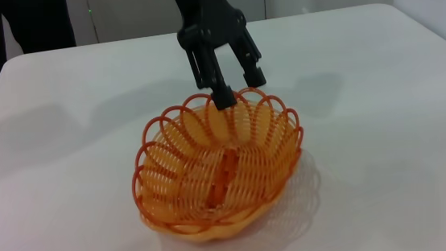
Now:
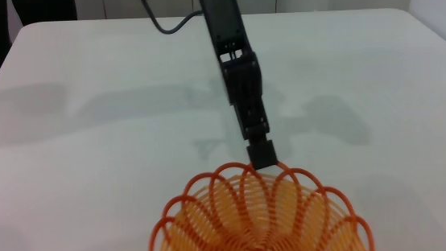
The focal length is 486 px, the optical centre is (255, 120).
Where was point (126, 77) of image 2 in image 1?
[112, 103]
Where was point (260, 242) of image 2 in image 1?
moved
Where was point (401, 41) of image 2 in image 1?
[386, 37]
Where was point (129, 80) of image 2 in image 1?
[115, 106]
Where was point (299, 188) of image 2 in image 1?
moved
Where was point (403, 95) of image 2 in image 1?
[392, 92]
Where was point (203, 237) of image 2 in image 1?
moved
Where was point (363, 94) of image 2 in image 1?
[351, 96]
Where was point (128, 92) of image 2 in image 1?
[115, 119]
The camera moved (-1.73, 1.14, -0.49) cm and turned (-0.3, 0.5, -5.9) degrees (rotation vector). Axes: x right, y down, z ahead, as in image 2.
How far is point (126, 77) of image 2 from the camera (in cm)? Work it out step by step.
Match in image 1: (112, 103)
Lens distortion: small
Without the rotation = (112, 103) rotated by (0.3, -0.5, 5.9) degrees = (110, 86)
Parallax in x = 110 - 126 = -16 px
Pixels from centre = 110 - 255 = -145 px
Depth = (focal length × move right - pixels from centre × move ahead) / parallax = (486 × (-1.73) - (-145) × (-0.49)) / (-16) = (-840.78 - 71.05) / (-16) = -911.83 / (-16) = 57.0 cm
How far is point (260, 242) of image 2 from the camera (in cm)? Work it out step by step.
Match in image 1: it moved, so can't triangulate
Estimated depth ≈ 33.8 cm
